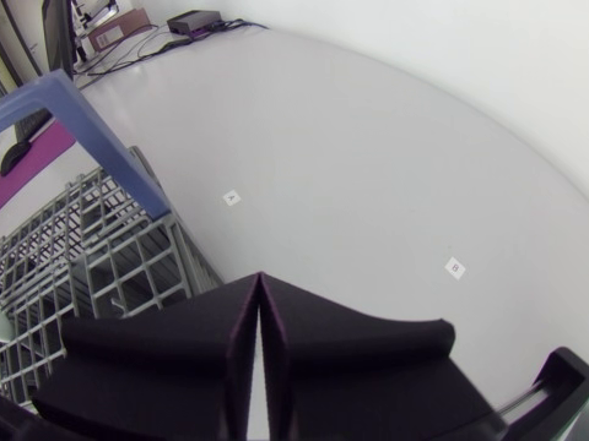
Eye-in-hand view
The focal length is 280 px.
Operator: Where along the depth axis is pixel 490,169, counting from the camera?
Options: 279 mm | 171 mm | 105 mm | 455 mm
Robot: 279 mm
Operator: From this vantage point, how far off is pixel 448,60?
Options: 346 mm | 137 mm | 218 mm
Robot: 346 mm
Operator: Depth estimate for pixel 172,167, please.
Options: 813 mm | 332 mm | 212 mm | 520 mm
Robot: 332 mm
Operator: Is distance camera to pixel 395,135 smaller than 600 mm?
Options: No | Yes
Robot: Yes
Operator: What's the camera depth reading for pixel 320,249?
Options: 920 mm | 477 mm | 247 mm | 1774 mm
Robot: 247 mm
Operator: Could you estimate how far pixel 394,241 is from the camera?
Options: 387 mm | 243 mm
Robot: 243 mm
Operator: How far into the scene is pixel 327,201, counting from the camera?
Options: 277 mm | 134 mm
Robot: 277 mm
